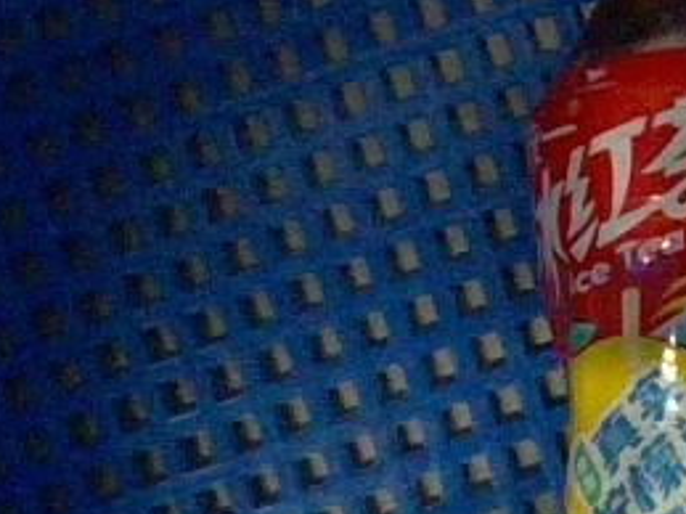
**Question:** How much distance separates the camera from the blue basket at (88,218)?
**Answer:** 29.8 cm

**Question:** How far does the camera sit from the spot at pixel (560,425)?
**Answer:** 27.0 cm

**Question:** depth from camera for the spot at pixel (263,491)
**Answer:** 28.7 cm

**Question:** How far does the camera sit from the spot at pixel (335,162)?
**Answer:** 28.8 cm

